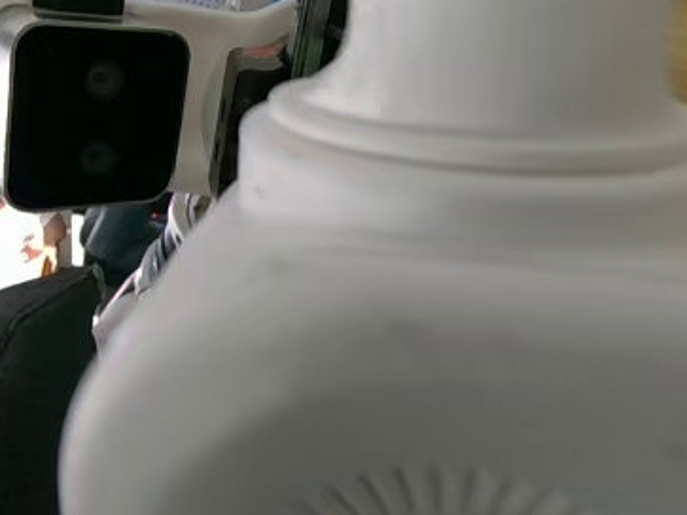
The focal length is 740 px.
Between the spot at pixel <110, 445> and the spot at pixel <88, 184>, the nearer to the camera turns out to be the spot at pixel <110, 445>.
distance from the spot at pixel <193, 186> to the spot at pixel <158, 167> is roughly 12mm
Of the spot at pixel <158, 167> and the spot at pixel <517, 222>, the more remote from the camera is the spot at pixel <158, 167>.
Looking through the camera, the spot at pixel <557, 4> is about 67mm away.
